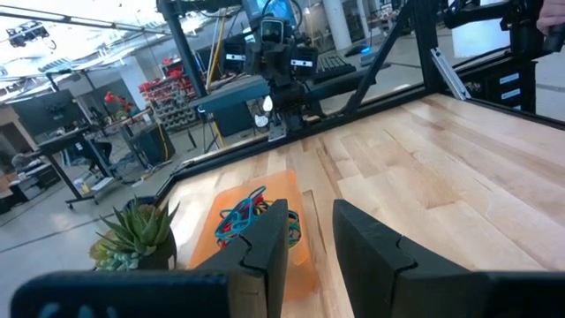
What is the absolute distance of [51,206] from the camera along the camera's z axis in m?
3.077

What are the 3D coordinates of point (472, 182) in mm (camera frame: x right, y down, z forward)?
(186, 21, 280)

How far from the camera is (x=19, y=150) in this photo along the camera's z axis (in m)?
3.399

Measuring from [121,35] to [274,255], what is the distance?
13.532 feet

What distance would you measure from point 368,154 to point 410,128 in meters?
0.075

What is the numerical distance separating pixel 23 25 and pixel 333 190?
4.407m

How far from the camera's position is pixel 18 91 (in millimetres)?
3378

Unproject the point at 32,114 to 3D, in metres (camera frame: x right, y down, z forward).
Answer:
(-2.683, -0.501, 3.000)

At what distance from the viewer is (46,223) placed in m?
2.728

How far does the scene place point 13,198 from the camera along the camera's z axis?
3.349 meters

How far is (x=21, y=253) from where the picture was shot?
7.847 ft

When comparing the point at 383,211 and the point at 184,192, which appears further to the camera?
the point at 184,192

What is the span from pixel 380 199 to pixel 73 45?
13.826 feet

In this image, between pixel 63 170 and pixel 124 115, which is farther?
pixel 124 115

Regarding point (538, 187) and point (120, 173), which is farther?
point (120, 173)

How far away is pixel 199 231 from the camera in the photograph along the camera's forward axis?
0.377 metres

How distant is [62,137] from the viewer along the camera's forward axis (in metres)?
3.098
